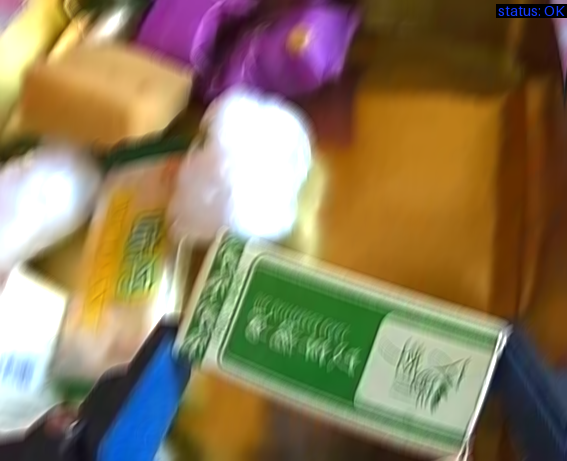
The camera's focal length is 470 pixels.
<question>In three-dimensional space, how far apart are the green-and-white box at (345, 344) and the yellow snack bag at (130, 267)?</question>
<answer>9.6 cm.</answer>
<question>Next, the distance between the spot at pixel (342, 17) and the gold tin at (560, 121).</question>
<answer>11.2 cm.</answer>
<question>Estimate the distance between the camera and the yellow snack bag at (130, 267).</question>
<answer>16.7 cm.</answer>
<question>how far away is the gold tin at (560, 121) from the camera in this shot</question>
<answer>13.7 cm.</answer>
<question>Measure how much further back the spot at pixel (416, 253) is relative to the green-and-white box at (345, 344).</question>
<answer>7.3 cm.</answer>
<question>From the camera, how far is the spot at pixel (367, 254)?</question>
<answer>17.7 cm.</answer>
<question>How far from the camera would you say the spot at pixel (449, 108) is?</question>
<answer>19.7 cm.</answer>
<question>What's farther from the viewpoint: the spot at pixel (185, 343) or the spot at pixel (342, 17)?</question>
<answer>The spot at pixel (342, 17).</answer>
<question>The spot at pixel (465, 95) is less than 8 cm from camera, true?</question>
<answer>No.</answer>
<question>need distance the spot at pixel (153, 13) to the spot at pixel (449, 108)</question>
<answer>15.1 cm.</answer>
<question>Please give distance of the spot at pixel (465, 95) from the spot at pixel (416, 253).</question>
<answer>8.2 cm.</answer>
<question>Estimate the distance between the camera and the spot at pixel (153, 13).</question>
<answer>21.3 cm.</answer>
